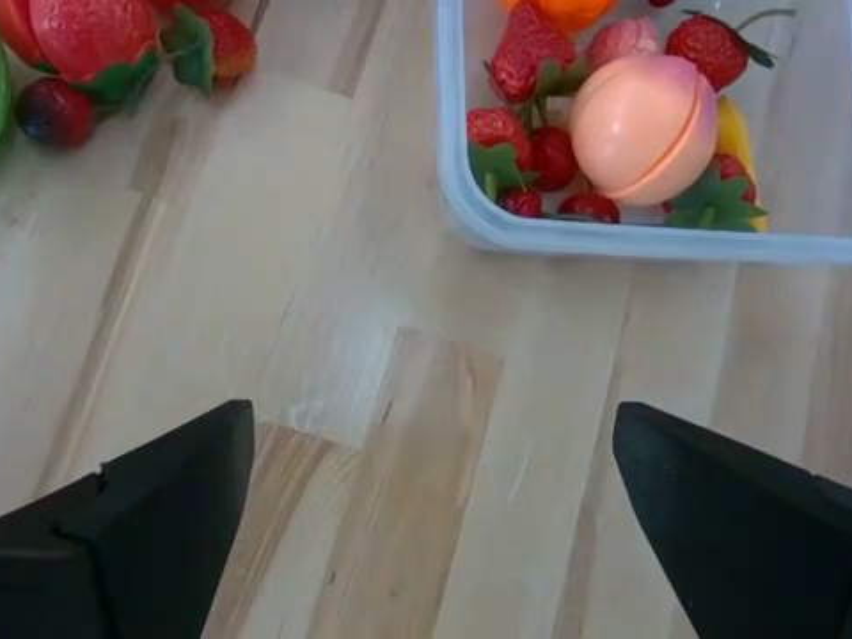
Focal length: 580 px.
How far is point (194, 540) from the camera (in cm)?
8.1
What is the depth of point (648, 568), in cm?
22.1
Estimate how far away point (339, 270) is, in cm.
21.8
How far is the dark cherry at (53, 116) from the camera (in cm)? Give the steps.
Real size ≈ 2.1 cm
Edges: (39, 141), (71, 88)
Size in pixels = sqrt((71 - 39)^2 + (141 - 88)^2) = 62 px
Depth = focal length * real size / size in pixels = 580 * 2.1 / 62 = 19.6 cm
